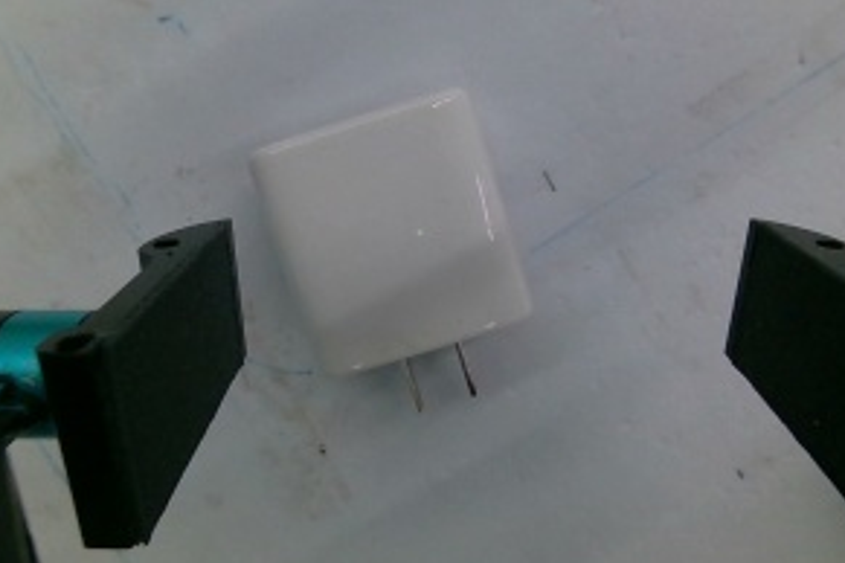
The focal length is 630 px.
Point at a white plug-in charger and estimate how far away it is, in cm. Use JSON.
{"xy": [376, 184], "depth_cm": 12.6}
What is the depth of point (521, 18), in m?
0.144
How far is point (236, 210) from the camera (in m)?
0.148
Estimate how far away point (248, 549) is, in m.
0.157
